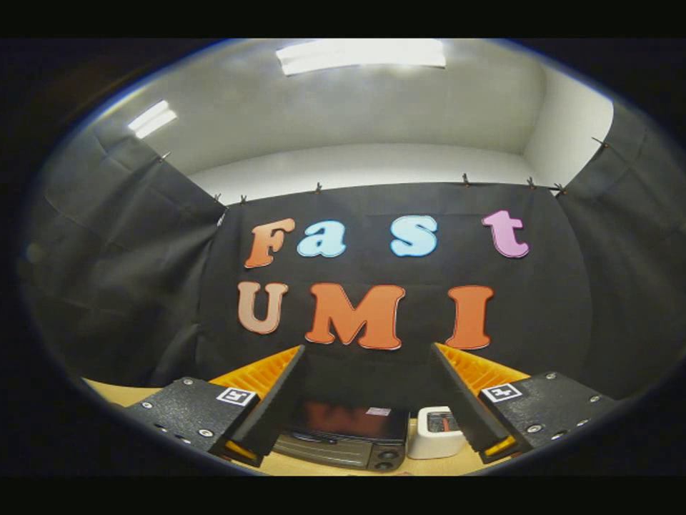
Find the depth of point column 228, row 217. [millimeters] Its depth is about 1679 millimeters.
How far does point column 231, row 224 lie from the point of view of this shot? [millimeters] 1637 millimeters, roughly.
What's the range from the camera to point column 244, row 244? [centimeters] Point column 244, row 244 sits about 152.3 centimeters away.
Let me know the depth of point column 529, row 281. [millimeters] About 822 millimeters.
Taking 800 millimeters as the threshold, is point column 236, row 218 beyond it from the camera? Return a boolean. true
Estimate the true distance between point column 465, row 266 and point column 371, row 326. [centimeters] I get 53.4 centimeters.
